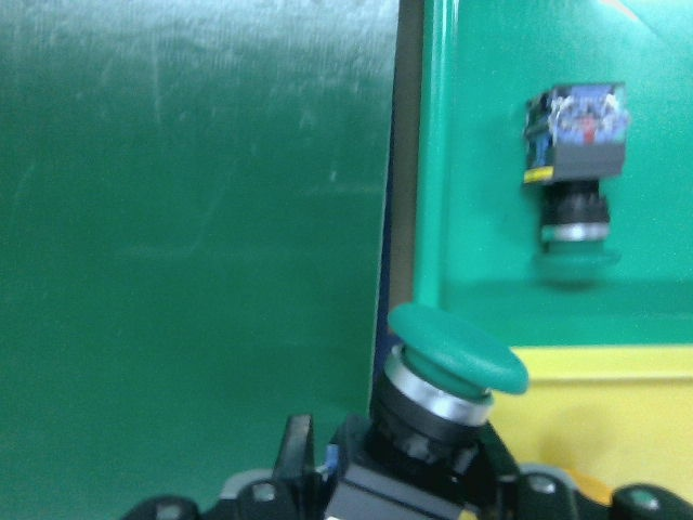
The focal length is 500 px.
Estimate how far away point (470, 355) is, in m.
0.13
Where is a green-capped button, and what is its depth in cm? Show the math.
Location: (453, 354)
Opposite edges: (389, 318), (519, 393)
Size in pixels = √((519 - 389)² + (393 - 318)²) = 150 px
Actual size ≈ 4.0 cm
Depth = focal length · actual size / size in pixels = 500 · 4.0 / 150 = 13.3 cm
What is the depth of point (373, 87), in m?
0.17
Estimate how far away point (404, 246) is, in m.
0.25
